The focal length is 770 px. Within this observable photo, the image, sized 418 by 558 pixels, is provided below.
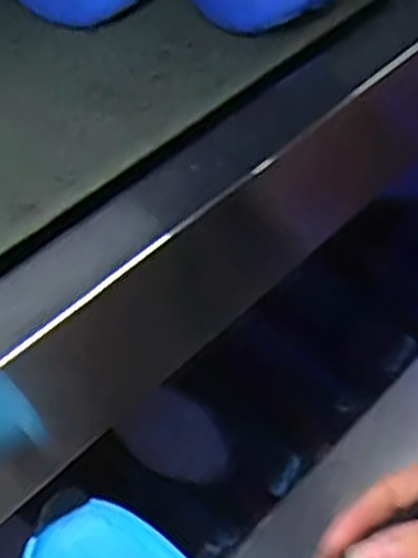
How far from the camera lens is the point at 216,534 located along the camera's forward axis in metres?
0.739

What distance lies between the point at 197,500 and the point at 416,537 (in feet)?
1.600

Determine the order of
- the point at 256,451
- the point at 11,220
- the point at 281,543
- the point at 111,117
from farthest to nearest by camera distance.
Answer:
the point at 256,451, the point at 281,543, the point at 111,117, the point at 11,220

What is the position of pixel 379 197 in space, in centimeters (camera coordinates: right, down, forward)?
(20.5, -9.7, 91.6)

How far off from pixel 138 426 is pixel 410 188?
0.421 metres

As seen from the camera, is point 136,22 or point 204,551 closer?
point 136,22

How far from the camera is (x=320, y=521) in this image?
2.305 feet

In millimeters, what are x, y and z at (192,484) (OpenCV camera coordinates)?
(-16, 201, 776)

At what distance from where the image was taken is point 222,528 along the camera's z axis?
0.747 m

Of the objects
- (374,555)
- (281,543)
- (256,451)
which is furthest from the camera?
(256,451)

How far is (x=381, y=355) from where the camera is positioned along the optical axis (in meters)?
0.875

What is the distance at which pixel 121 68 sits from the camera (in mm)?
463

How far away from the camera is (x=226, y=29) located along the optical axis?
474 mm

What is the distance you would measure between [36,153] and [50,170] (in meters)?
0.018

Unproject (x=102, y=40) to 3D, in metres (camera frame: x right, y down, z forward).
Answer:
(-0.068, -0.152, 0.484)

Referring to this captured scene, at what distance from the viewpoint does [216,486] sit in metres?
0.779

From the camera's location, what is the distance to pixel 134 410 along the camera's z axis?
789 mm

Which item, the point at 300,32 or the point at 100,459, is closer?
the point at 300,32

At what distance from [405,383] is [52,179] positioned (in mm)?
482

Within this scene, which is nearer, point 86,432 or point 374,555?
point 374,555

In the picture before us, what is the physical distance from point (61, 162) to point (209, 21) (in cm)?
15.0

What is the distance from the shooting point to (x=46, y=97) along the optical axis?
1.483 ft

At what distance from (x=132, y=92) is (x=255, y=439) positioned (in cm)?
53.2
